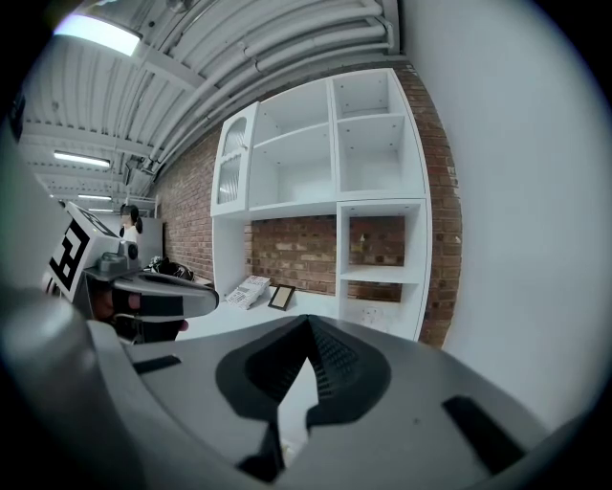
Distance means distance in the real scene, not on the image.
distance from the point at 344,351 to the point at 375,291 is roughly 762mm
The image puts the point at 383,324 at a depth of 546mm.
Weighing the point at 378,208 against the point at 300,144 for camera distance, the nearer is the point at 378,208.
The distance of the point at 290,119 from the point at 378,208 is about 803mm.
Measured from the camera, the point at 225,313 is 662mm away.
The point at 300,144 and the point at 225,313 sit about 937mm from each other.
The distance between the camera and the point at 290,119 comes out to 740mm.
